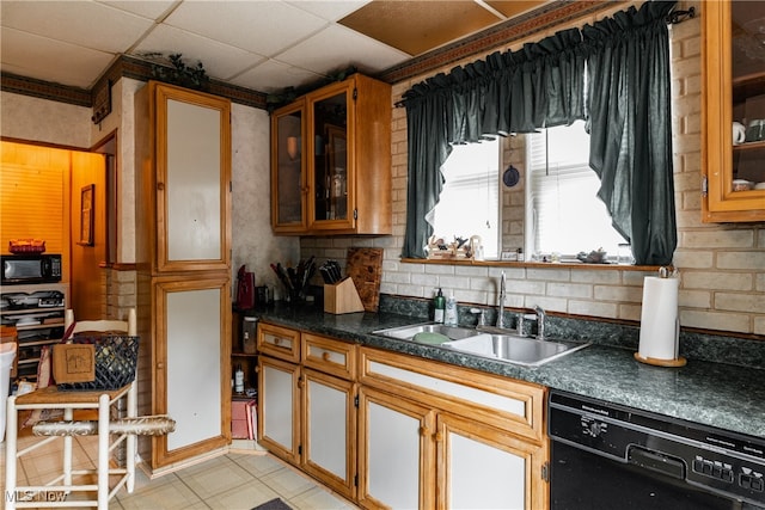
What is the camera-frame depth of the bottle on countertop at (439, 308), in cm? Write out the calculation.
Edges: (439, 287), (439, 323)
Real size across the line of sight ≈ 20.6 cm
Size in the image = 323 - 287 = 36 px
Focal length ≈ 470 px
Depth = focal length · real size / size in the image = 470 · 20.6 / 36 = 268.9 cm
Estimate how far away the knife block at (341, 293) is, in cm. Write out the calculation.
Edges: (323, 307), (364, 307)
Real size across the line of sight ≈ 26.0 cm
Size in the image = 364 - 323 = 41 px
Depth = focal length · real size / size in the image = 470 · 26.0 / 41 = 298.0 cm
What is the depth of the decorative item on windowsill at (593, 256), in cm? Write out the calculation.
Edges: (576, 258), (606, 252)
Real size across the line of sight ≈ 14.1 cm
Size in the image = √((606 - 576)² + (258 - 252)²) = 31 px
Depth = focal length · real size / size in the image = 470 · 14.1 / 31 = 213.8 cm
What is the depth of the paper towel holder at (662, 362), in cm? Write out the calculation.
Edges: (634, 358), (686, 363)
Real size across the line of sight ≈ 19.4 cm
Size in the image = √((686 - 634)² + (363 - 358)²) = 52 px
Depth = focal length · real size / size in the image = 470 · 19.4 / 52 = 175.3 cm
